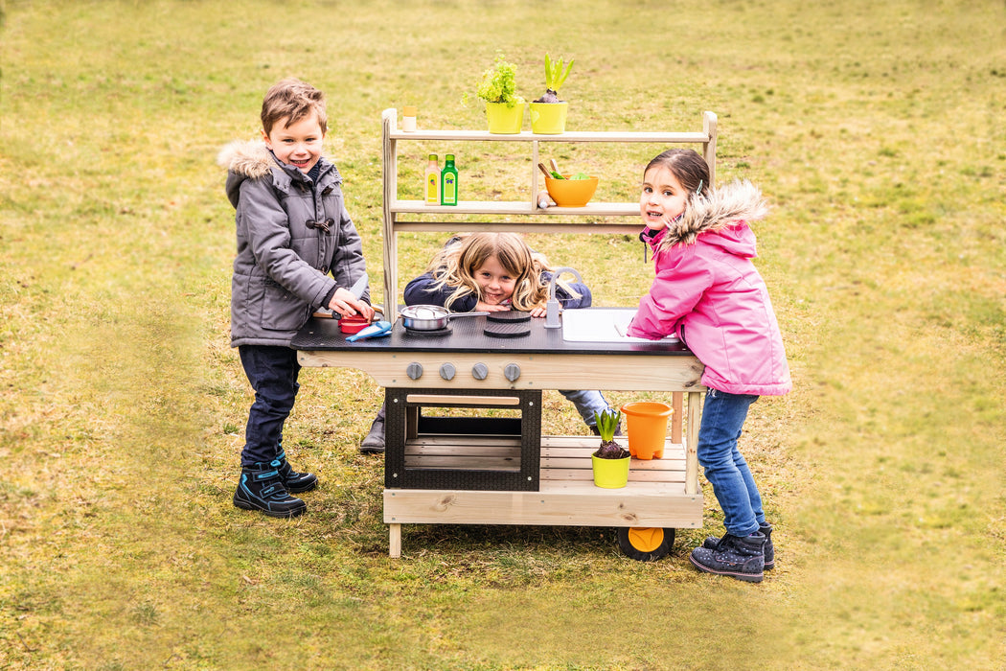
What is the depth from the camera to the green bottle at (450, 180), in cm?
435.2
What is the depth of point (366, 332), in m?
3.857
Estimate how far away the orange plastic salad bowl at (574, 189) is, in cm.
435.2
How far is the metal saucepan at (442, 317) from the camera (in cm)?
394.5
